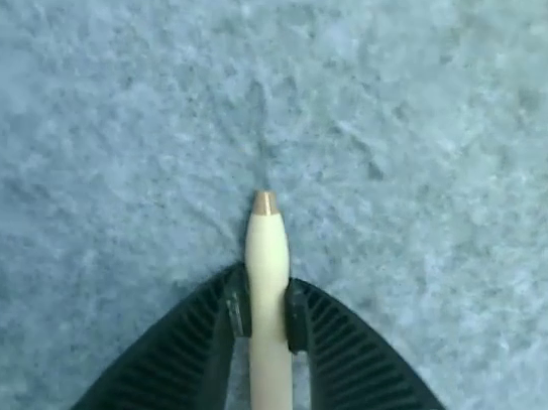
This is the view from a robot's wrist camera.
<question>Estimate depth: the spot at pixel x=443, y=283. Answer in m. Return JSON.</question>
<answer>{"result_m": 0.122}</answer>
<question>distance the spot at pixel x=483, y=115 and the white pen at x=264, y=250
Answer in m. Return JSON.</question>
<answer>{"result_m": 0.064}</answer>
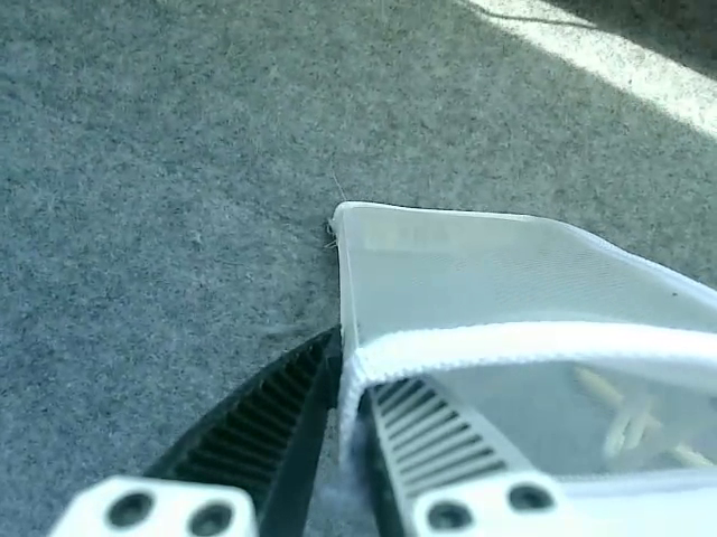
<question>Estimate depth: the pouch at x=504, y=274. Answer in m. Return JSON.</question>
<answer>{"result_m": 0.274}</answer>
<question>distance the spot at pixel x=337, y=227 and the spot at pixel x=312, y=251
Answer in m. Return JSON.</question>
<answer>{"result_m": 0.021}</answer>
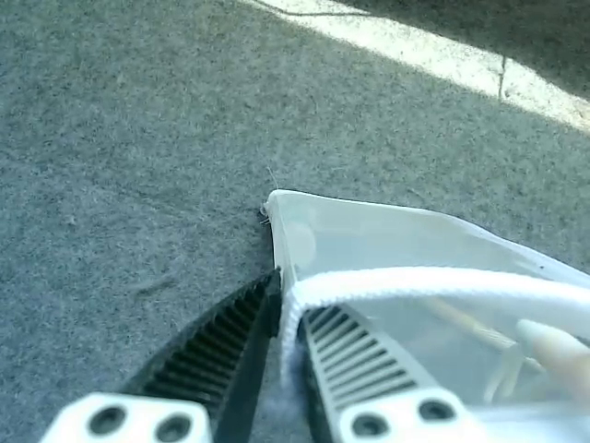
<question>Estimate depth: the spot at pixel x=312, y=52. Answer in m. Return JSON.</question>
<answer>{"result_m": 0.335}</answer>
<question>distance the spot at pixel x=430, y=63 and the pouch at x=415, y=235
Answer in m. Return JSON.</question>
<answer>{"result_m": 0.148}</answer>
